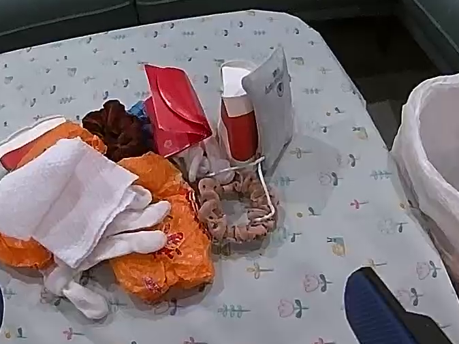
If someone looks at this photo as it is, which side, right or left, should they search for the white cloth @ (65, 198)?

left

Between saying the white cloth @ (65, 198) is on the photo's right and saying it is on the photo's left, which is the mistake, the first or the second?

the first

